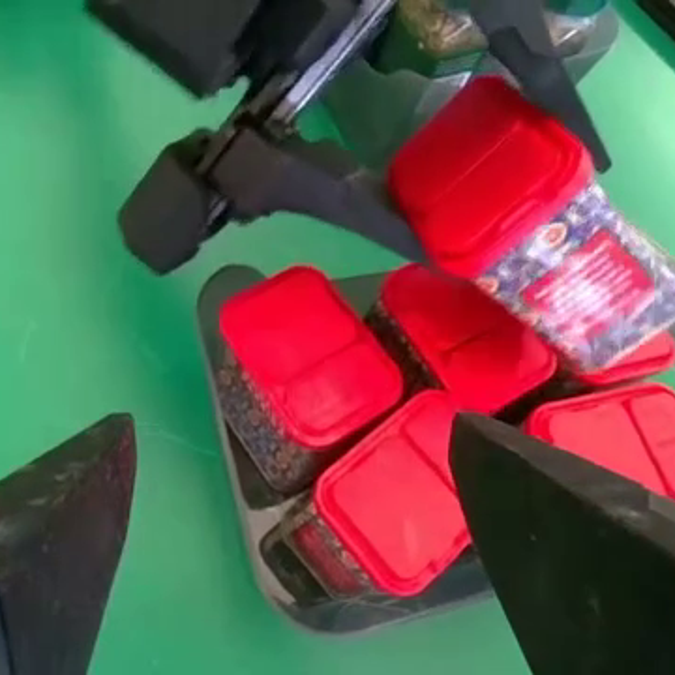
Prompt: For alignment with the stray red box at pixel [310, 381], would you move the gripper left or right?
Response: Pretty sure it's right.

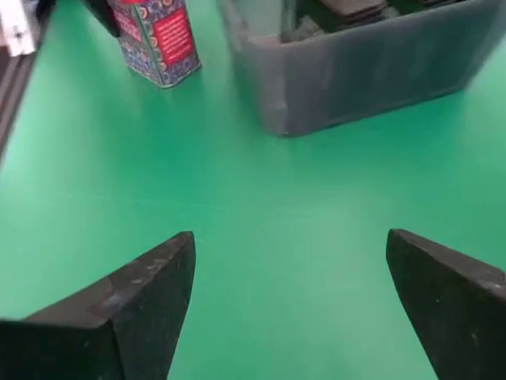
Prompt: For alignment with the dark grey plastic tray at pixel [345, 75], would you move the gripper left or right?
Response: Pretty sure it's right.

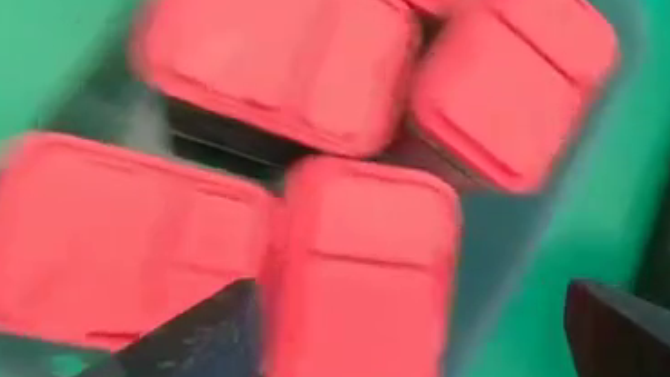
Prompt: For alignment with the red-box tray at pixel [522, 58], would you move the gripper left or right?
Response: Pretty sure it's right.

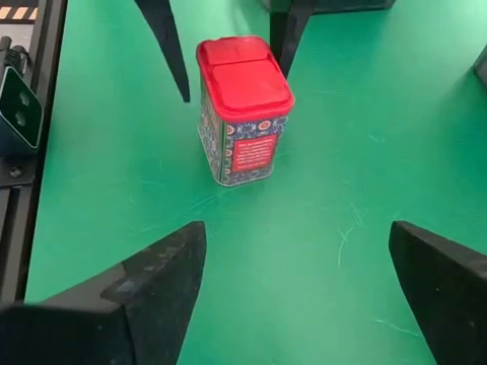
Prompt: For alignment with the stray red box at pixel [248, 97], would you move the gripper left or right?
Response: Pretty sure it's left.

